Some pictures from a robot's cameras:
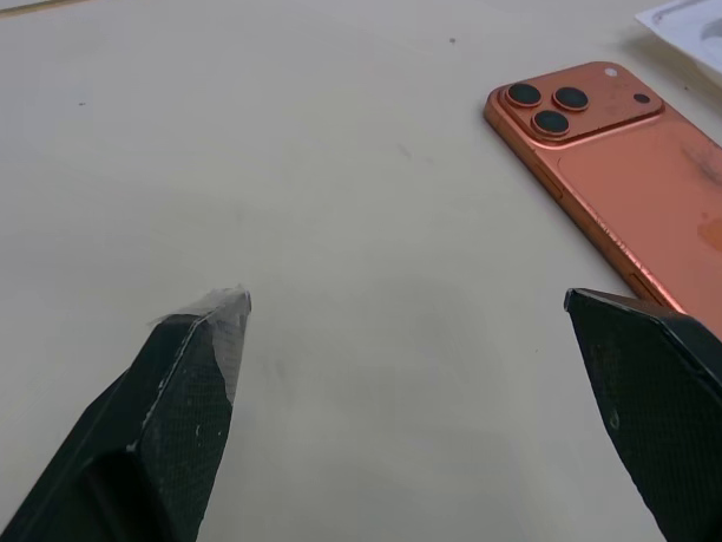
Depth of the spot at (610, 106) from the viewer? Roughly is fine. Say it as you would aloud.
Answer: nineteen centimetres
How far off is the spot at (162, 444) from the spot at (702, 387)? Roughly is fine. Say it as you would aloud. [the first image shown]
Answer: seven centimetres
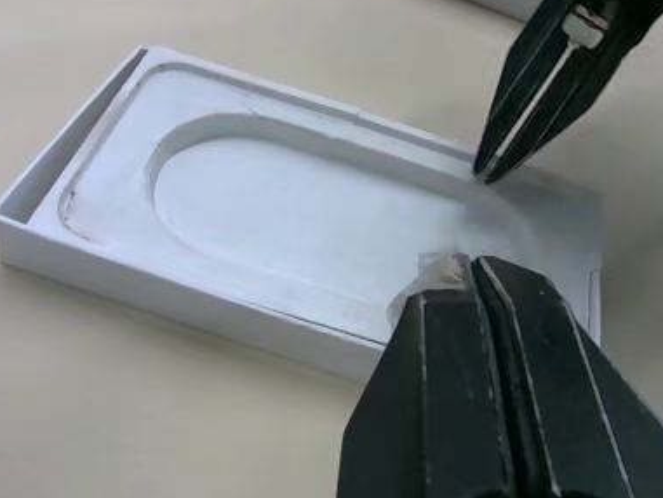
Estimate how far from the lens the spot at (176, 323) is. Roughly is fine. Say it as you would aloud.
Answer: twenty centimetres
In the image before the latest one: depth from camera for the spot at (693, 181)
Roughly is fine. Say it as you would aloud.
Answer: eighteen centimetres
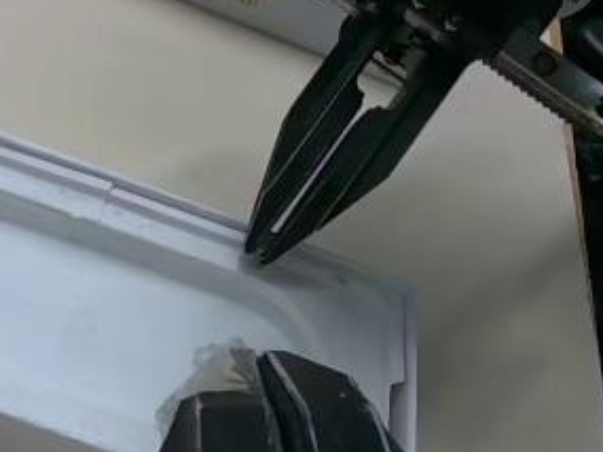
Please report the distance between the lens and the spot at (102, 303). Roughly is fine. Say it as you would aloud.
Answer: twenty-two centimetres
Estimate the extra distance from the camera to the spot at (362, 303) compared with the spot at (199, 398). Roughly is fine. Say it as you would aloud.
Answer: seventeen centimetres
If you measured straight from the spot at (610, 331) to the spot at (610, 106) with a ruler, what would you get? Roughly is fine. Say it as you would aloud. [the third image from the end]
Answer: fifteen centimetres
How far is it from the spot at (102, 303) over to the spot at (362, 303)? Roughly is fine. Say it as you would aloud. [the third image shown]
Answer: eight centimetres
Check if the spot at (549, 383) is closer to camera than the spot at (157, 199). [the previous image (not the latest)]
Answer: yep
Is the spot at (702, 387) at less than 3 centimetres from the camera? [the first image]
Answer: nope
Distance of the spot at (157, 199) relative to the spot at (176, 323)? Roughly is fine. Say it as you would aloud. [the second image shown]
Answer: four centimetres
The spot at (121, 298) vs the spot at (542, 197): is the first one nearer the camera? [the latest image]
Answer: yep
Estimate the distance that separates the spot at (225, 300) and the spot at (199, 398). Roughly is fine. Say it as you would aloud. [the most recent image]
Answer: sixteen centimetres
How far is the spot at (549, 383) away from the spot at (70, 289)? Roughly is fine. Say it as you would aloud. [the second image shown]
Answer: sixteen centimetres
